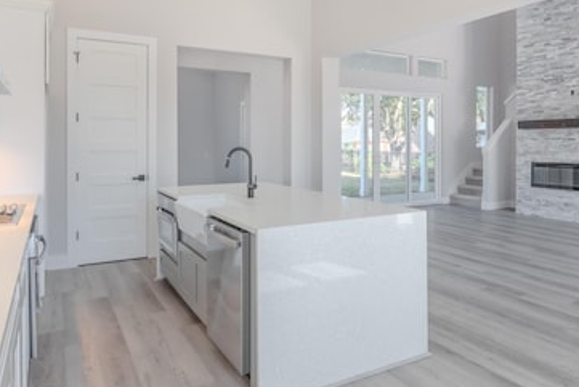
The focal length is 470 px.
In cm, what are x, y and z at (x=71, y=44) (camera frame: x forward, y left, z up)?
(468, 215, 149)

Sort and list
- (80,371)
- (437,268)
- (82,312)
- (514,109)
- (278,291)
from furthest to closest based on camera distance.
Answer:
1. (514,109)
2. (437,268)
3. (82,312)
4. (80,371)
5. (278,291)

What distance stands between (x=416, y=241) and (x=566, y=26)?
6178 mm

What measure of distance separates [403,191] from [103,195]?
571 cm

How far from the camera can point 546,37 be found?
7.13 m

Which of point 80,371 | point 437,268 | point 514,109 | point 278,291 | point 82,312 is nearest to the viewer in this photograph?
point 278,291

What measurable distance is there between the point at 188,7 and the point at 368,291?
13.3 feet

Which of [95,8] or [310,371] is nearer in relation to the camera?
[310,371]

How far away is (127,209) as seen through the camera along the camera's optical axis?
510 cm

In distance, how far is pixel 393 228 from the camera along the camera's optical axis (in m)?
2.62

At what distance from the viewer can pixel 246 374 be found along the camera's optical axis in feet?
8.66

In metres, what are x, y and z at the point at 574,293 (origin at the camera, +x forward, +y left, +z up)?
(3.81, -2.37, -0.82)

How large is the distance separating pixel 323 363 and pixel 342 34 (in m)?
4.05

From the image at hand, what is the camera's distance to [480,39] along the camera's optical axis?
943 cm

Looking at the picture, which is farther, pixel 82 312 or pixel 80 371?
pixel 82 312

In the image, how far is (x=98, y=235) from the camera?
4.99 meters

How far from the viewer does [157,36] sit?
5104 millimetres

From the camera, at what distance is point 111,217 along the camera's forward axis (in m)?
5.03

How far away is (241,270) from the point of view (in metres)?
2.46

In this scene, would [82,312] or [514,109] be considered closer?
[82,312]

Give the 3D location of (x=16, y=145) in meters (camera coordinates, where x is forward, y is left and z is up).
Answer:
(3.77, 2.09, 0.39)

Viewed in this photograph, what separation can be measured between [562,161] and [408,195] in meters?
2.82

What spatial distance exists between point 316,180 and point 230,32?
7.04ft
